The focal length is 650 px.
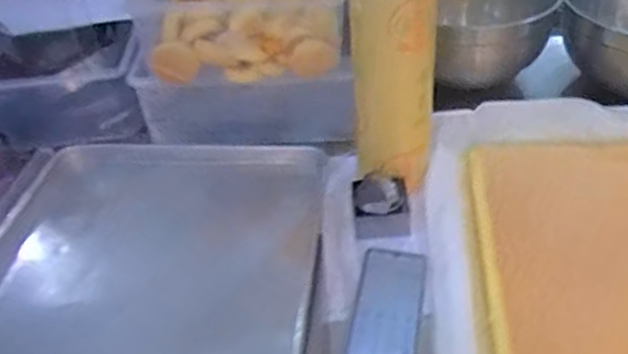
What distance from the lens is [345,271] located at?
756 mm

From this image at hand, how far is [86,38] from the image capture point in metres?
0.968

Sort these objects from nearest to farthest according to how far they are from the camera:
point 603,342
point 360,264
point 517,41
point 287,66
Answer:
point 603,342 → point 360,264 → point 287,66 → point 517,41

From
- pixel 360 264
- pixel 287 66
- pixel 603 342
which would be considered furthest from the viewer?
pixel 287 66

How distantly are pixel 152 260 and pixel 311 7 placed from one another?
405 mm

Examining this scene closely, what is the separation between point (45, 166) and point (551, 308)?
692 mm

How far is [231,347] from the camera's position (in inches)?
28.58

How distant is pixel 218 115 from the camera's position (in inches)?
36.72

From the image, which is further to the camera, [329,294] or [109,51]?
[109,51]

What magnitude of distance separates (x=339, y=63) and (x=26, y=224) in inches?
17.72

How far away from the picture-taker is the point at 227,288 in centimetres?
78.6

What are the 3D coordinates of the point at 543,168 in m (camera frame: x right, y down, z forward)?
(0.305, -0.010, 0.834)

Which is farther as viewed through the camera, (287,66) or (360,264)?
(287,66)

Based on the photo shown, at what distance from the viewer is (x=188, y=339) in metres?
0.742

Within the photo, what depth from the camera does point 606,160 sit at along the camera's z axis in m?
0.849

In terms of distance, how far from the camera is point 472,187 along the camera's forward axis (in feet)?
2.646

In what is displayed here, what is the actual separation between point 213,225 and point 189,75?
0.208 meters

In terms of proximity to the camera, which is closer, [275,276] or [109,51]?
[275,276]

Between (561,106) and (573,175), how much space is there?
0.138 metres

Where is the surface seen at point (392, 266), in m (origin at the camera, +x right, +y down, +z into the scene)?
(0.092, 0.103, 0.754)

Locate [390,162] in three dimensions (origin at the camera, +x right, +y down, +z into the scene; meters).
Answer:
(0.097, -0.019, 0.811)

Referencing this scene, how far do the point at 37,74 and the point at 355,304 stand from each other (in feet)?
1.874

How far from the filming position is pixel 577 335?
676 mm
